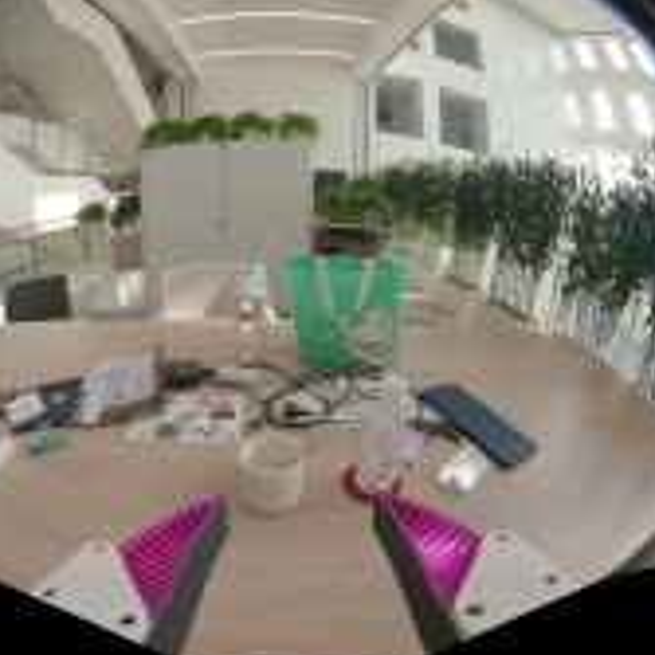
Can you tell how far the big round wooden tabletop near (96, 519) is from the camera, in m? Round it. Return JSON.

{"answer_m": 0.3}

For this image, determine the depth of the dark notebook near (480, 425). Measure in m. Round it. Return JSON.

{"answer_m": 0.6}

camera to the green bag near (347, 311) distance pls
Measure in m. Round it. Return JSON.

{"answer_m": 0.8}

